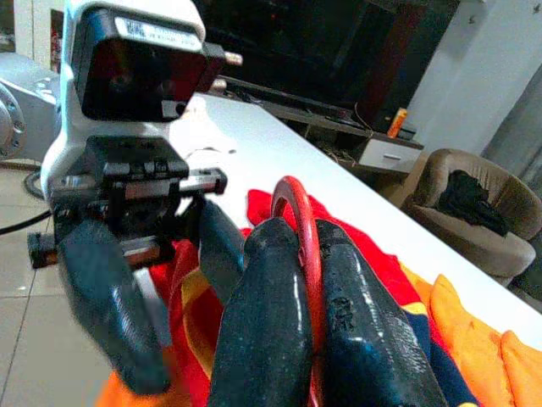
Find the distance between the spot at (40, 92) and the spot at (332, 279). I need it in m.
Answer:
0.245
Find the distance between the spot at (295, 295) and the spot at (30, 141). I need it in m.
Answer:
0.259
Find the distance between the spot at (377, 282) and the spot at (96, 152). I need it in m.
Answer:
0.137
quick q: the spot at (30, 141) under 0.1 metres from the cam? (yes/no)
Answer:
No
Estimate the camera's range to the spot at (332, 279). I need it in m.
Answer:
0.066
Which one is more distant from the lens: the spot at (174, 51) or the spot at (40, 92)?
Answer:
spot at (40, 92)
